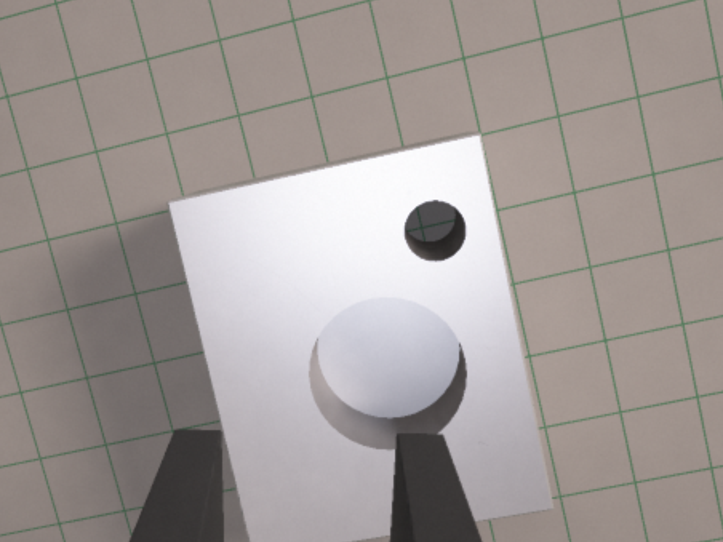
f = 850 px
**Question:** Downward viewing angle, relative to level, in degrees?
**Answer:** 80 deg

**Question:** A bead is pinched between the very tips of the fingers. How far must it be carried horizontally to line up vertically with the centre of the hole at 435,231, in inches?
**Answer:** 1.6 inches

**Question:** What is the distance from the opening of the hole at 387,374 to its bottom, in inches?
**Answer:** 0.8 inches

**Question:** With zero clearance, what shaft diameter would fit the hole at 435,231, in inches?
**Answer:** 0.5 inches

